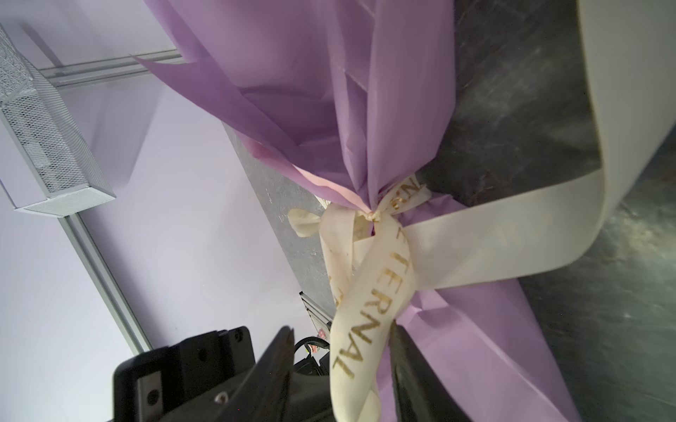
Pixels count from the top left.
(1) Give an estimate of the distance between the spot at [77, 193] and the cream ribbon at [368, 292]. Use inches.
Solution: 24.2 in
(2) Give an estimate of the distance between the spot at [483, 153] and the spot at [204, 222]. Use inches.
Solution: 27.8 in
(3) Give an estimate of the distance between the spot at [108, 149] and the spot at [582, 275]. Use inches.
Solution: 33.5 in
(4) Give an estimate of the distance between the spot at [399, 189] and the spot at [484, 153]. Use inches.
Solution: 1.7 in
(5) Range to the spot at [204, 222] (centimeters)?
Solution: 65.5 cm
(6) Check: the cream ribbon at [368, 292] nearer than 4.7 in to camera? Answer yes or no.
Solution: yes
